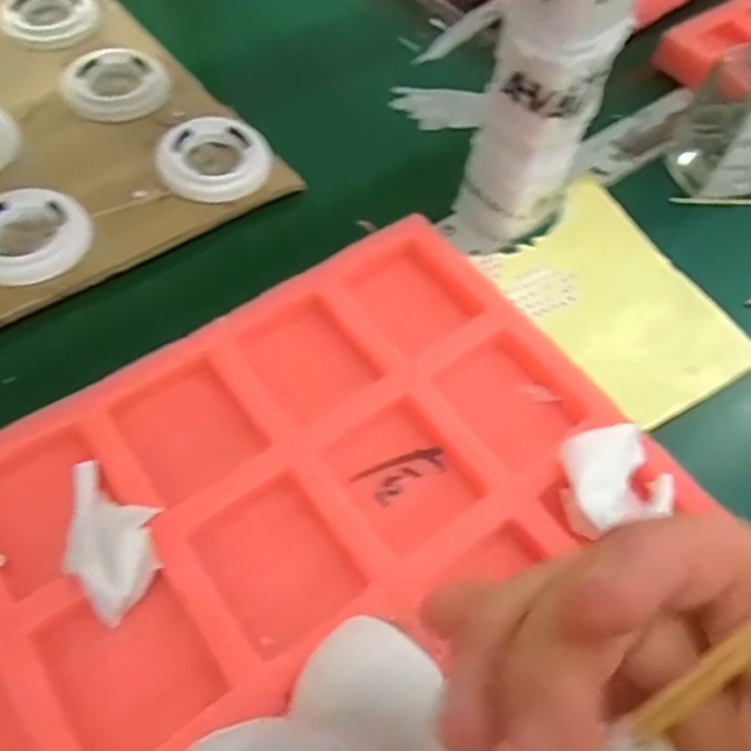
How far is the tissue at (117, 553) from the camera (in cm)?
28.5
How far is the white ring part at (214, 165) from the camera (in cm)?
44.0
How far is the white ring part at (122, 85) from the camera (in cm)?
47.3
